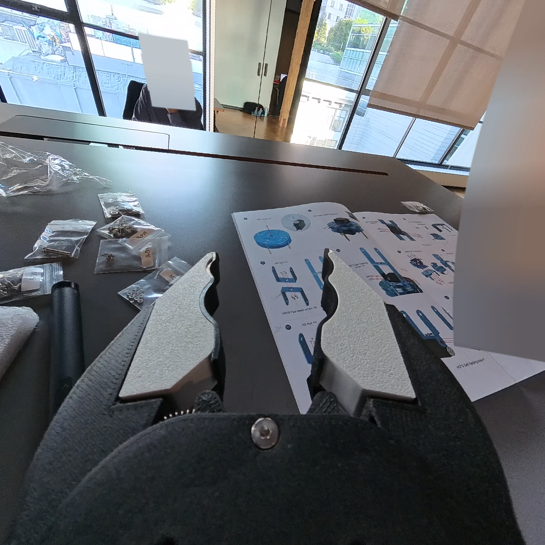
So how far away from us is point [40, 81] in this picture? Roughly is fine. 241 cm
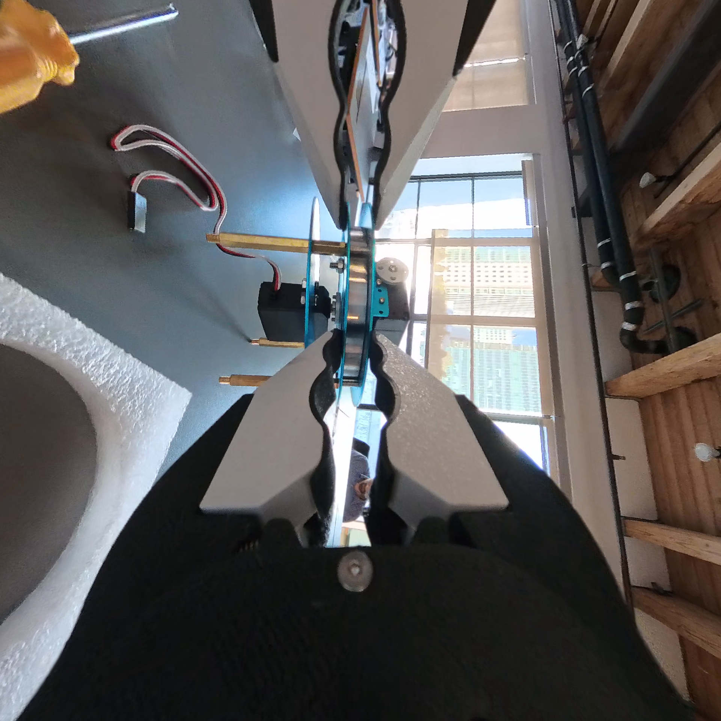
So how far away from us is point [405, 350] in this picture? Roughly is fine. 389 cm
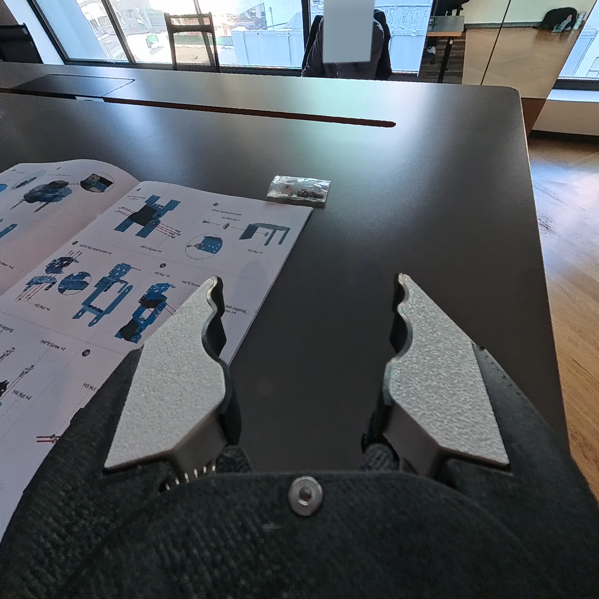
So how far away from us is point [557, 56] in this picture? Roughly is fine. 189 cm
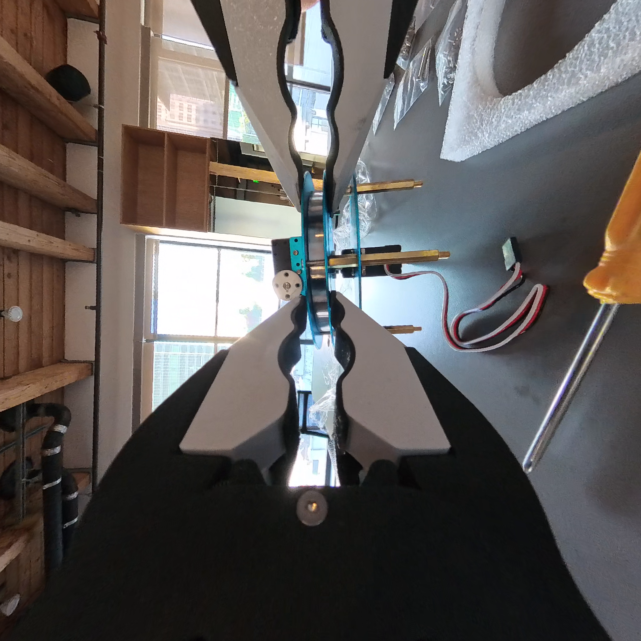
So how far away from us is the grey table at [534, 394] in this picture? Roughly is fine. 12 cm
